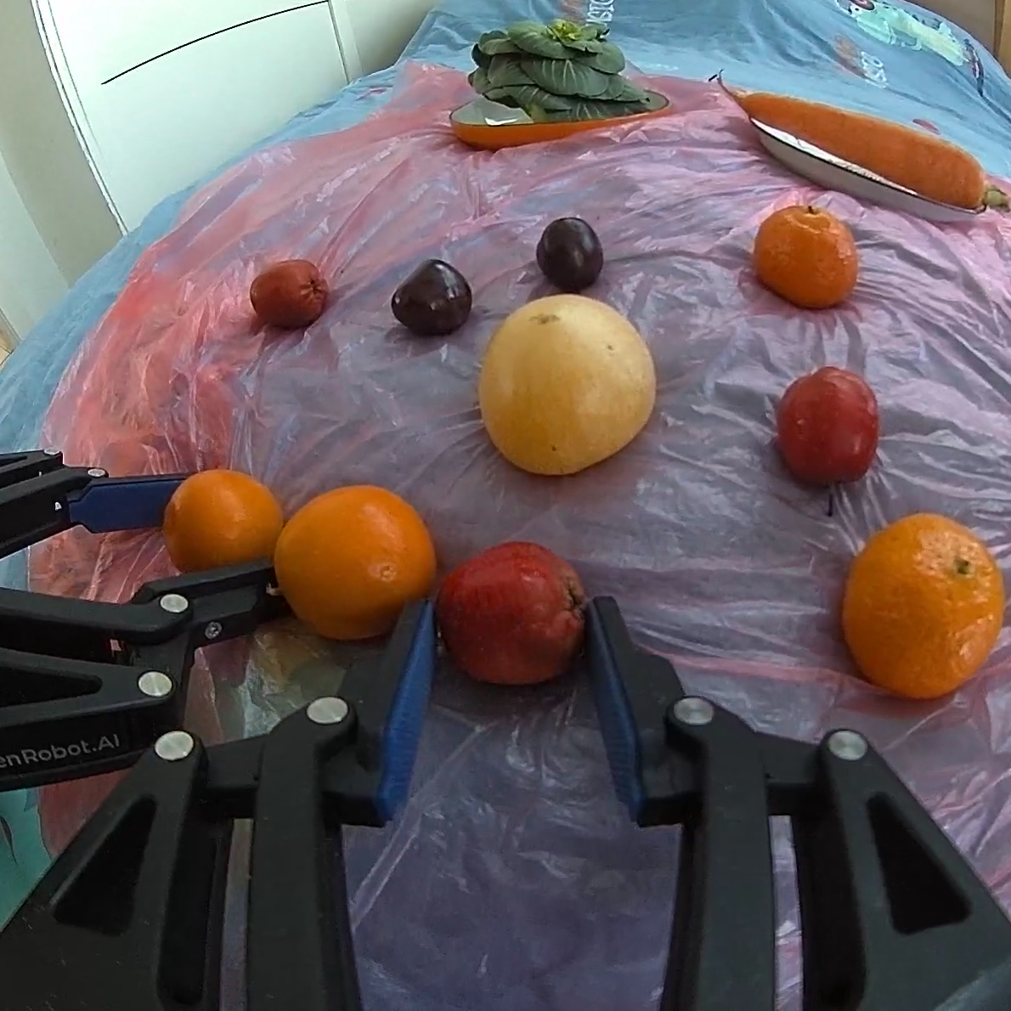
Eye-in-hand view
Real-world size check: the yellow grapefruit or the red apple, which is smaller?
the red apple
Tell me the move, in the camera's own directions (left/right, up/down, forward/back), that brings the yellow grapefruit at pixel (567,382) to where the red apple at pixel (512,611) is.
left 14 mm, down 51 mm, back 26 mm
